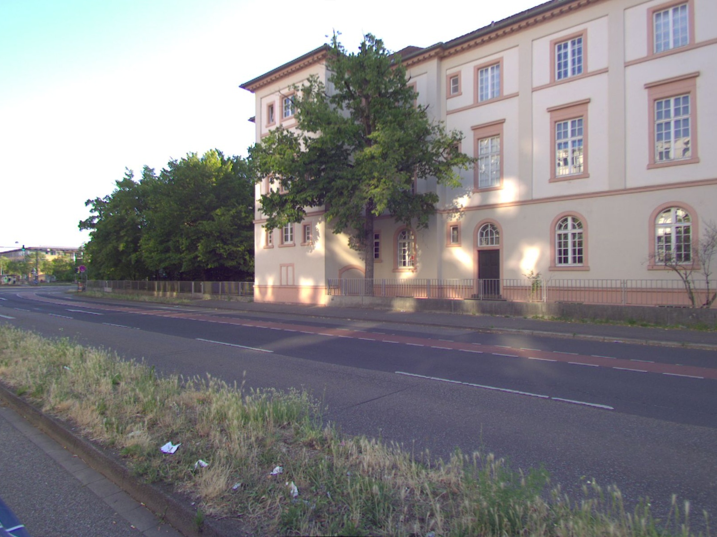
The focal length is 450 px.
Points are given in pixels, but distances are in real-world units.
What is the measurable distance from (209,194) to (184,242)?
481cm

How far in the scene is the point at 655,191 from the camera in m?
17.5

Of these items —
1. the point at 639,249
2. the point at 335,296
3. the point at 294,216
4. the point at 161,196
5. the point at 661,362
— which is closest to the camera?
the point at 661,362

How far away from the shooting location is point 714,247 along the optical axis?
644 inches

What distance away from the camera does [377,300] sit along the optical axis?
20489mm

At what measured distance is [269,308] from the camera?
76.6 ft

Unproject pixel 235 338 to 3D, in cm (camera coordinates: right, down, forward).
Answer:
(-316, 173, 1125)

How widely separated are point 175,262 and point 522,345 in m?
25.6

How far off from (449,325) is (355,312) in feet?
19.7

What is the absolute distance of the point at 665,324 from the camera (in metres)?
13.7

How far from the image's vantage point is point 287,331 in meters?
13.2

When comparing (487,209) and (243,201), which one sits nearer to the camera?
(487,209)

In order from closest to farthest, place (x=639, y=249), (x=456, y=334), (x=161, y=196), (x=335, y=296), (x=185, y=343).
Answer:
(x=185, y=343) → (x=456, y=334) → (x=639, y=249) → (x=335, y=296) → (x=161, y=196)

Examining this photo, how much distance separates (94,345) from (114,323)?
5776 mm

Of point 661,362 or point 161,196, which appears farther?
point 161,196

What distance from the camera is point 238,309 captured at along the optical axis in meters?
22.7

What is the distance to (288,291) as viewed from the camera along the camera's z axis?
960 inches

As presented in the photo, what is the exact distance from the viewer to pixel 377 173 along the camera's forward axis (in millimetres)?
16920

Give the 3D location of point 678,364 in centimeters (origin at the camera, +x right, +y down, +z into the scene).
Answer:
(582, 170, 851)

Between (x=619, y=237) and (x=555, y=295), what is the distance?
3.29 m

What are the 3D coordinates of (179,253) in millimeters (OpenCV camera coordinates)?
(-12869, -1009, 31303)

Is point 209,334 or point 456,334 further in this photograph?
point 456,334

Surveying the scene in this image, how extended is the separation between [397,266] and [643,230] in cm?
1117
